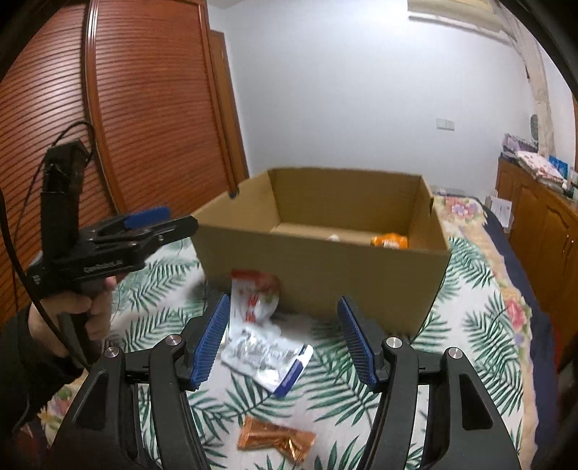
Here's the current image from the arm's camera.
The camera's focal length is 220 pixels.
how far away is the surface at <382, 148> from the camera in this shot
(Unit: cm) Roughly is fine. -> About 171 cm
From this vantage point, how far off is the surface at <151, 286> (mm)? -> About 360 mm
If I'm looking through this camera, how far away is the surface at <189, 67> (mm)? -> About 808 mm
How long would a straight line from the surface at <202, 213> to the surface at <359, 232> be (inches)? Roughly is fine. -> About 12 in
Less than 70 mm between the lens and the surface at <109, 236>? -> Nope
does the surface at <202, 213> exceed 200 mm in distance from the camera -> Yep
